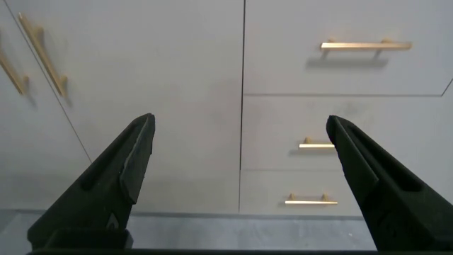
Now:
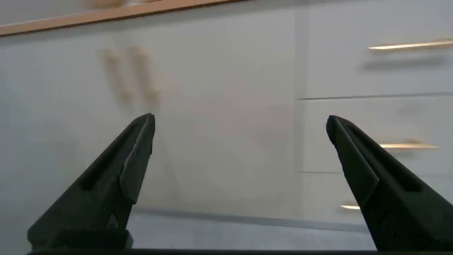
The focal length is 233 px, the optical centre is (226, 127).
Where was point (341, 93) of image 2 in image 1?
[287, 90]
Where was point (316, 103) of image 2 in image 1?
[261, 100]
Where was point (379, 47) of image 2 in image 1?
[330, 43]
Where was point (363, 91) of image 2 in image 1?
[309, 89]
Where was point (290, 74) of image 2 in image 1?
[232, 67]
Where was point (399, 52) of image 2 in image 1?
[347, 50]
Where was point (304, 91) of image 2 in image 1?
[248, 87]
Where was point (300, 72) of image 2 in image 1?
[243, 65]
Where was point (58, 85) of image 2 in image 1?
out of view
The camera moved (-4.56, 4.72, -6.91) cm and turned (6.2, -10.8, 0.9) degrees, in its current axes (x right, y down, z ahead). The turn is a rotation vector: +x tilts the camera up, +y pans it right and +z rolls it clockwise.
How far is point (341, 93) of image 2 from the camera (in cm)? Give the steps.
In image 1: (287, 90)
Lens distortion: small
Without the rotation = (287, 90) rotated by (-6.2, 10.8, -0.9) degrees = (336, 113)
Parallax in y = 113 - 93 = 20 px
Pixels from centre = 113 - 127 = -14 px
Depth = (focal length · move down - pixels from centre · move ahead) / parallax = (233 · 4.72 - (-14) · (-6.91)) / 20 = (1099.76 - 96.74) / 20 = 1003.02 / 20 = 50.2 cm
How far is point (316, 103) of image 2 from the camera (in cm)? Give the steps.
In image 1: (261, 100)
Lens distortion: small
Without the rotation = (261, 100) rotated by (-6.2, 10.8, -0.9) degrees = (307, 124)
Parallax in y = 124 - 103 = 21 px
Pixels from centre = 124 - 127 = -3 px
Depth = (focal length · move down - pixels from centre · move ahead) / parallax = (233 · 4.72 - (-3) · (-6.91)) / 21 = (1099.76 - 20.73) / 21 = 1079.03 / 21 = 51.4 cm
